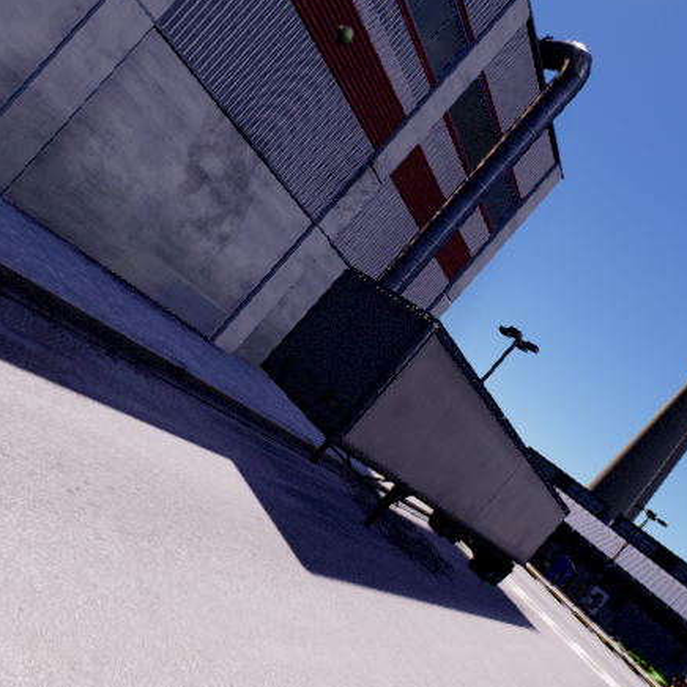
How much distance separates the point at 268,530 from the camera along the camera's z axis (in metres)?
6.86

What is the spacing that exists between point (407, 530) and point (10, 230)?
12827mm

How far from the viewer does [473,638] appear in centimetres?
1053

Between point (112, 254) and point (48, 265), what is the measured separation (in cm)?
409

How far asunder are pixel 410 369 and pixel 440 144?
11278 millimetres

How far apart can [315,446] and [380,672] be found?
788 centimetres

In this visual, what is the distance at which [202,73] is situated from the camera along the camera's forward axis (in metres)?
11.3

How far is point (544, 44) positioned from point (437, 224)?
26.6 ft

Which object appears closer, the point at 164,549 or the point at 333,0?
the point at 164,549

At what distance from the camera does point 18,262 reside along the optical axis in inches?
281

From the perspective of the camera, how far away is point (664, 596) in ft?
164

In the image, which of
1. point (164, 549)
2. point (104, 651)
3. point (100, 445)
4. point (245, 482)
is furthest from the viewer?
point (245, 482)

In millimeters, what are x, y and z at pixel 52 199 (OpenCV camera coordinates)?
(-6557, -3254, 10681)

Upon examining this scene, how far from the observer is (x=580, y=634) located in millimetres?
30337

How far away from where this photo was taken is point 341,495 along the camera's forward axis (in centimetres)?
1232

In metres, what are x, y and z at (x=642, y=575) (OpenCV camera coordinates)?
(28.05, 21.89, 51.69)

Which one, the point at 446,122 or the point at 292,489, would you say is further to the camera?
the point at 446,122

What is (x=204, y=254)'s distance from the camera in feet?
45.4

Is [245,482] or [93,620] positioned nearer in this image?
[93,620]

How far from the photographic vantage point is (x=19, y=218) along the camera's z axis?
9561mm

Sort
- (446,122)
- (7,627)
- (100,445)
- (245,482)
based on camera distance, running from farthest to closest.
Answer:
(446,122), (245,482), (100,445), (7,627)

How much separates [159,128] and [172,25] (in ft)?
7.11

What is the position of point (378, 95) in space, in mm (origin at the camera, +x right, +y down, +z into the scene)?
(1015, -7419, 14825)
